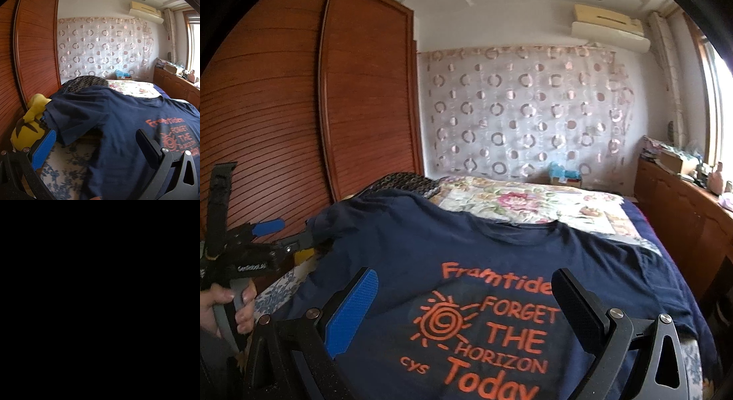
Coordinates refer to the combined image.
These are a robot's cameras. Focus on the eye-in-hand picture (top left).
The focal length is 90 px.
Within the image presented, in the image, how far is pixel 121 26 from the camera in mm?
1460

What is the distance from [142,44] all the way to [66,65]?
1.678 metres

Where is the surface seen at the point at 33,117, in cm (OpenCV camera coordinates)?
(-30.5, 8.0, 35.5)

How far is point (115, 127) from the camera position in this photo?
21.3cm

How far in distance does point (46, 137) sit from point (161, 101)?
450 mm

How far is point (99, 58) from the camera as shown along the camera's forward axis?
180.7cm

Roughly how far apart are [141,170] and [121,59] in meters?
1.989

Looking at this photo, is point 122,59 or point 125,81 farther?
point 122,59

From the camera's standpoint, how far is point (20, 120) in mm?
306

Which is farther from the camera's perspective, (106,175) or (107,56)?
(107,56)

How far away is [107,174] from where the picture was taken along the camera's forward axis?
127 mm

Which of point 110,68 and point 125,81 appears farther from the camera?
point 110,68

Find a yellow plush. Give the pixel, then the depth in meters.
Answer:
(27,130), 0.295 meters

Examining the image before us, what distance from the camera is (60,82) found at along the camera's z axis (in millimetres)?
1187

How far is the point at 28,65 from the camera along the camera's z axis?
1.707ft

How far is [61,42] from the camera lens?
160.1 cm

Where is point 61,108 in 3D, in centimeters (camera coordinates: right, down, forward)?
(-9.5, 2.1, 22.2)

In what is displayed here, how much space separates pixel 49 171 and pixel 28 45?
77.5cm
